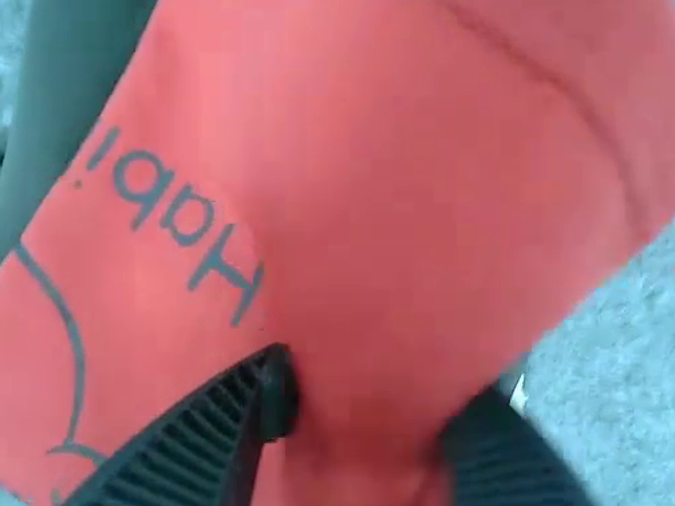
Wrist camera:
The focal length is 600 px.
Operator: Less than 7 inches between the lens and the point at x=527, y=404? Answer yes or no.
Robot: no
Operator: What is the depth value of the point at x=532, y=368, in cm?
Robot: 23.7 centimeters
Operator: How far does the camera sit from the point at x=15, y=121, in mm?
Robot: 159 millimeters
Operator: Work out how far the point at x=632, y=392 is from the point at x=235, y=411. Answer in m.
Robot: 0.194 meters
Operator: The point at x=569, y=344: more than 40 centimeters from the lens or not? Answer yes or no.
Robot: no
